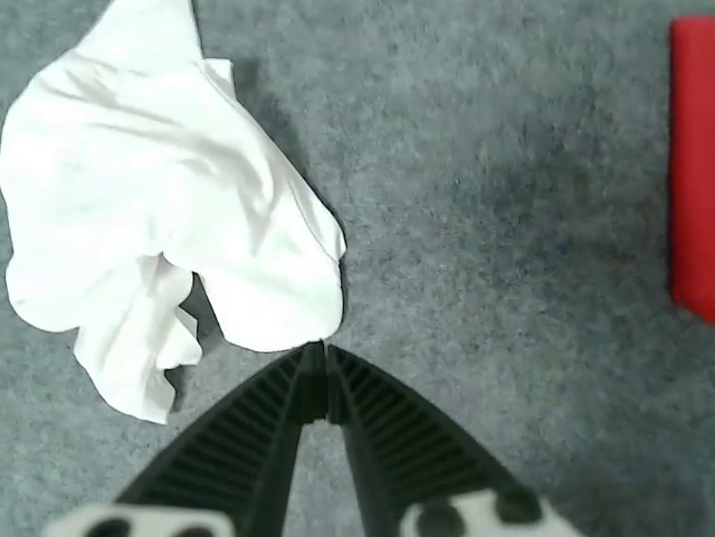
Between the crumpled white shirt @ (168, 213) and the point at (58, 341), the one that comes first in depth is the crumpled white shirt @ (168, 213).
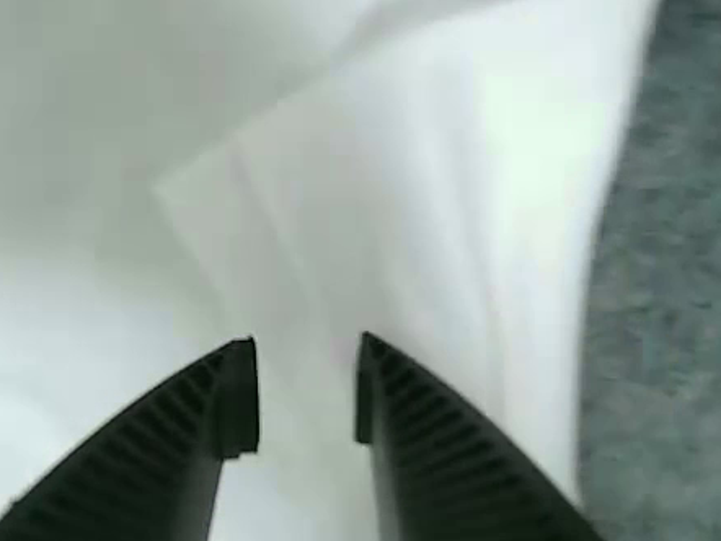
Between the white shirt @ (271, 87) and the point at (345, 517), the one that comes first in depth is the white shirt @ (271, 87).
